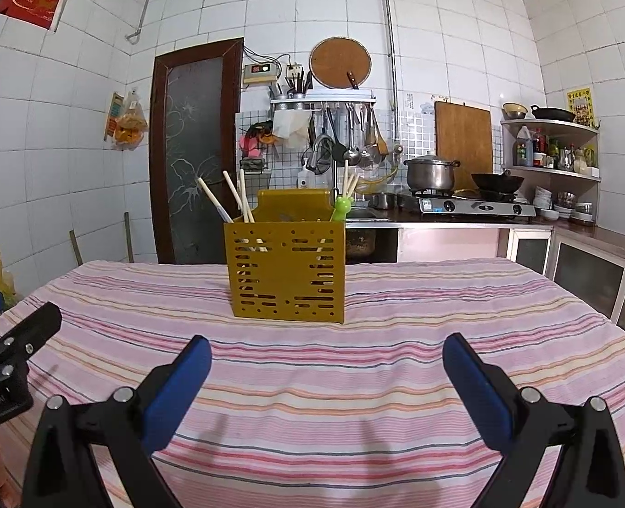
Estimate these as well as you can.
<question>What distance separates the wok at [497, 181] from the camera? A rough figure will do. Write numbers in words.</question>
<answer>forty-seven inches</answer>
<question>Find the distance between the pot at [430, 171] and the camera. A rough figure will do. Write numbers in words.</question>
<answer>forty-seven inches</answer>
<question>How far back from the lens is the spot at pixel [181, 324]? A rough figure will do. Write numbers in words.</question>
<answer>thirteen inches</answer>
<question>Identify whichever of the spot at pixel [406, 348] and the spot at pixel [183, 50] lies farther from the camera.</question>
<answer>the spot at pixel [183, 50]</answer>
<question>Measured from the camera, is the green-handled utensil at [341, 207] farther than the spot at pixel [499, 264]? Write 1 for yes and 0 for no.</question>
<answer>0</answer>
<question>Estimate the camera's range to the spot at pixel [365, 423]. A rough figure will do. Write numbers in words.</question>
<answer>seven inches</answer>
<question>For my depth test, please say which of the spot at pixel [175, 236] and the spot at pixel [337, 320] is the farther object.</question>
<answer>the spot at pixel [175, 236]</answer>
